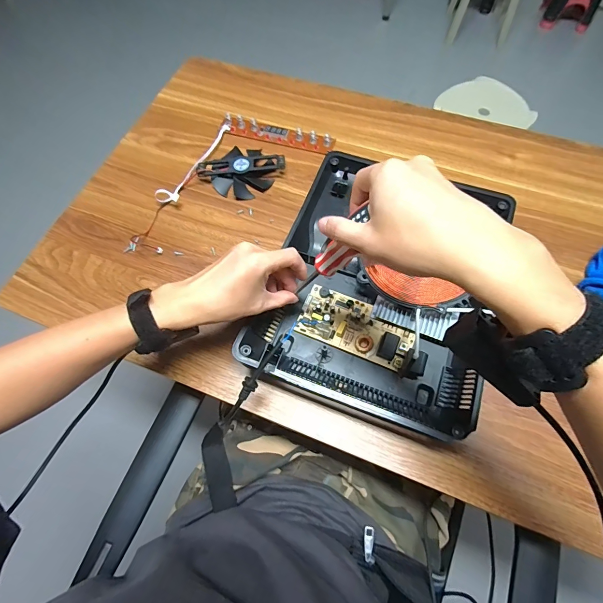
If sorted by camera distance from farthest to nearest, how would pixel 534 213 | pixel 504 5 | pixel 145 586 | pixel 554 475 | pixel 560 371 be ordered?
pixel 504 5 > pixel 534 213 > pixel 554 475 > pixel 145 586 > pixel 560 371

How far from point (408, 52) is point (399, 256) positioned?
253.7 centimetres

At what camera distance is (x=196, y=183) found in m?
0.570

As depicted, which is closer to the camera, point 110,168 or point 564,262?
point 564,262

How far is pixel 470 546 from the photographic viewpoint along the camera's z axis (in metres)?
0.588

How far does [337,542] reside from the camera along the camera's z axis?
42.3cm

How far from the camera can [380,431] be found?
41.3 cm

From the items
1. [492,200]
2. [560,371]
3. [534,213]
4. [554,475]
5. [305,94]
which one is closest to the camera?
[560,371]

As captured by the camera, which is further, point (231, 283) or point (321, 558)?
point (321, 558)

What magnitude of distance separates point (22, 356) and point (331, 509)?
0.405 metres

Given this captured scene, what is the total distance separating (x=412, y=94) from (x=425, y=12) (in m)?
0.418

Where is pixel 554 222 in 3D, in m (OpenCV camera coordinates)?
(0.390, -0.123, 0.533)

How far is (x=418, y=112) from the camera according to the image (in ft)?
2.066

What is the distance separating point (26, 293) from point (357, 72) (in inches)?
97.24

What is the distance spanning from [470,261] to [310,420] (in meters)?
0.292

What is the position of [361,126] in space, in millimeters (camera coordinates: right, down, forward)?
(106, -311, 616)

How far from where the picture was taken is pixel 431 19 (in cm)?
204.7

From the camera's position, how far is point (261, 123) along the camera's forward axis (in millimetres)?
615

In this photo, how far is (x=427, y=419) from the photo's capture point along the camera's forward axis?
1.289ft

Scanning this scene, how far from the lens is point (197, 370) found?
1.484 ft

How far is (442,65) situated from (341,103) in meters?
2.041

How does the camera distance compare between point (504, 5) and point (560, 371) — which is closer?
point (560, 371)

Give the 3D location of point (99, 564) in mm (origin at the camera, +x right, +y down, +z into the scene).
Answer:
(-259, 336, 442)
